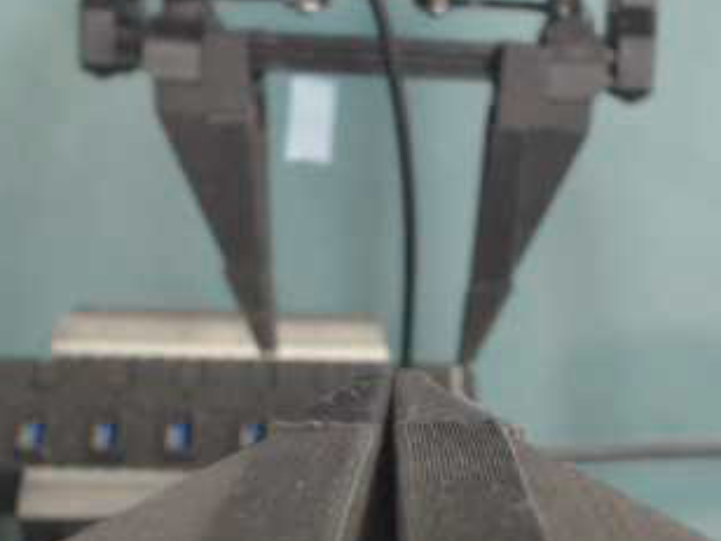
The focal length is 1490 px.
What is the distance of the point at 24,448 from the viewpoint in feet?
1.393

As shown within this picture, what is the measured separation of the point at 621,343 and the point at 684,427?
0.045m

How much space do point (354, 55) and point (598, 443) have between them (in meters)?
0.170

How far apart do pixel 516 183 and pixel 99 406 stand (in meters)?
0.138

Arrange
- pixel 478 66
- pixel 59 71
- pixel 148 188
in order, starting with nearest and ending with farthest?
pixel 478 66
pixel 148 188
pixel 59 71

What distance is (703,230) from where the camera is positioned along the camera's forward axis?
589mm

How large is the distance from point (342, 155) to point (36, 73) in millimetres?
143

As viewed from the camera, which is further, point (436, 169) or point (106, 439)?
point (436, 169)

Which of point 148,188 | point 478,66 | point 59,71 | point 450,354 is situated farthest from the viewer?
point 59,71

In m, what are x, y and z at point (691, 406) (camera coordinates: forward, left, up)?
(0.515, -0.116, -0.047)

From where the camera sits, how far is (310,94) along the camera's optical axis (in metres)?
0.651

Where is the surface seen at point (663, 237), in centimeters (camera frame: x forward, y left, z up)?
(58.5, -12.0, 1.3)

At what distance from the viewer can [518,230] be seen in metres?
0.414

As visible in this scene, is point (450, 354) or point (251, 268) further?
point (450, 354)

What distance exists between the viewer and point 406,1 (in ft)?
2.333

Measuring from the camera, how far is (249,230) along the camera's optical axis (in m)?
0.412

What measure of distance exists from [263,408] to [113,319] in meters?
0.062

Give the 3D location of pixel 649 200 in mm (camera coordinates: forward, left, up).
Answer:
(602, -117, 29)

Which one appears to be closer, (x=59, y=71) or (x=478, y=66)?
(x=478, y=66)

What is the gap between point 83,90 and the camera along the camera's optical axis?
64.9 cm

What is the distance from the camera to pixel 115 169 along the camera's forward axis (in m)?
0.607

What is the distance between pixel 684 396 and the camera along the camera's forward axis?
51.9 cm
